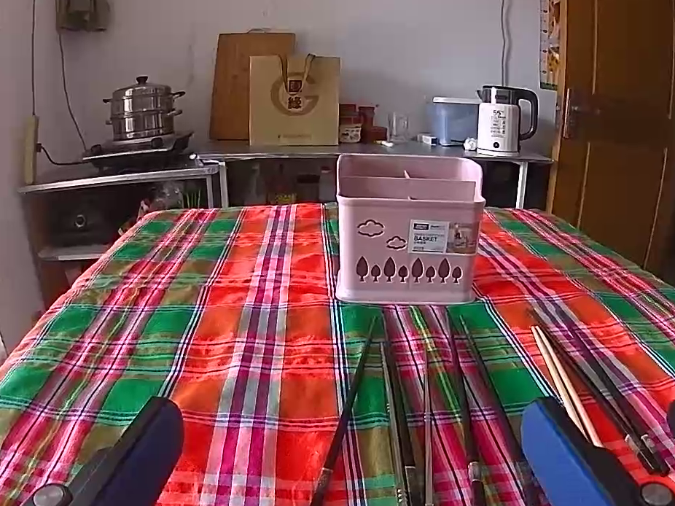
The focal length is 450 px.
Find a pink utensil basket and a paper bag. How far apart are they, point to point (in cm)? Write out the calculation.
Pink utensil basket: at (410, 214), depth: about 42.7 cm
Paper bag: at (292, 92), depth: about 142.2 cm
Difference across the image: about 61.9 cm
Depth difference = 142.2 - 42.7 = 99.5 cm
Total distance = sqrt(difference across the image^2 + depth difference^2) = sqrt(61.9^2 + 99.5^2) = 117.2 cm
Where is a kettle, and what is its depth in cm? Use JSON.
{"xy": [498, 115], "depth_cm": 135.5}
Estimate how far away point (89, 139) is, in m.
1.603
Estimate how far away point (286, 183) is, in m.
1.676
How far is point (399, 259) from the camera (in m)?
0.448
